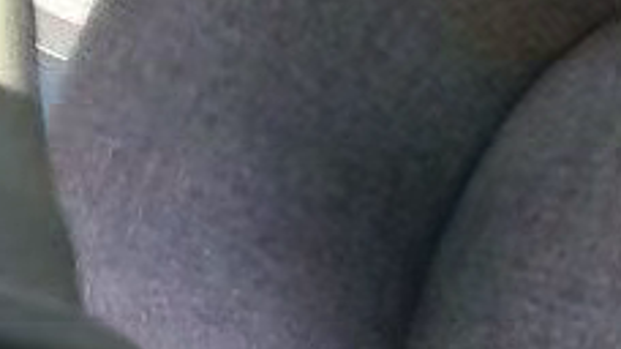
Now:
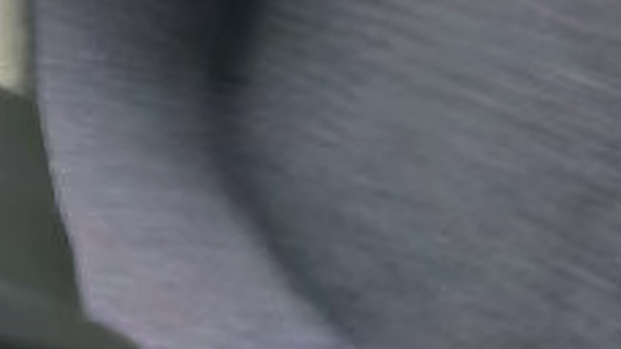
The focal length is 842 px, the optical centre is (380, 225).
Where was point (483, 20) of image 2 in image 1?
out of view
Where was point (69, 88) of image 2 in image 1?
out of view
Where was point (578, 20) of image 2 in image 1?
out of view
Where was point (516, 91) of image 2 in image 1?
out of view
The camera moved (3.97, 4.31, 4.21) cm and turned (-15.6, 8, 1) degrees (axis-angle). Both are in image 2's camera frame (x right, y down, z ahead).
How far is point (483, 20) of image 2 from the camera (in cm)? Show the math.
In image 1: out of view, so can't triangulate
Depth by eye ≈ 49.7 cm
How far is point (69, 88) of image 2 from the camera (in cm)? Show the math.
In image 1: out of view, so can't triangulate
Depth by eye ≈ 65.1 cm
